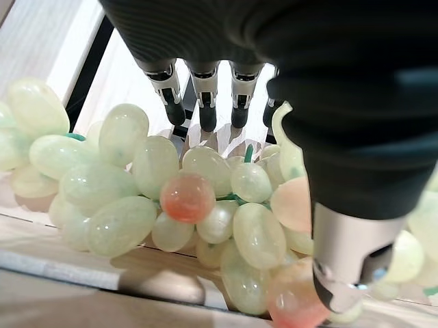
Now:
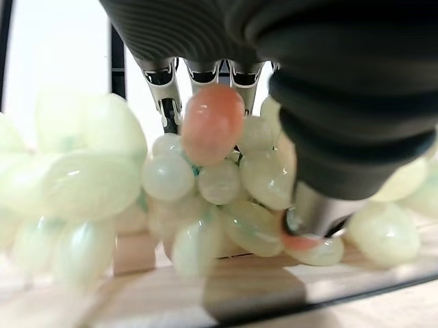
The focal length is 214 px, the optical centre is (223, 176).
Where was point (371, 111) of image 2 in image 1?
on the gripper
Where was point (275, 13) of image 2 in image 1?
on the gripper
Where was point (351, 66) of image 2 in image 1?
on the gripper
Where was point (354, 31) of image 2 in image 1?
on the gripper
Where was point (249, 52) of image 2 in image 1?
on the gripper
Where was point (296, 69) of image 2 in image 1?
on the gripper
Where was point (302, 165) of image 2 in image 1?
on the gripper
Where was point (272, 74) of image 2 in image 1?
on the gripper
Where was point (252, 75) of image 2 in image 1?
on the gripper
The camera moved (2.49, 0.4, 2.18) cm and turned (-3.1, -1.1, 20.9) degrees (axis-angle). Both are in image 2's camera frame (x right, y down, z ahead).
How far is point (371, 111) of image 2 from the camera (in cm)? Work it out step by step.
In image 1: it moves with the camera, so can't triangulate
Depth ~ 4.3 cm
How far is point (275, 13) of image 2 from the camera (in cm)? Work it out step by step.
In image 1: it moves with the camera, so can't triangulate
Depth ~ 4.4 cm
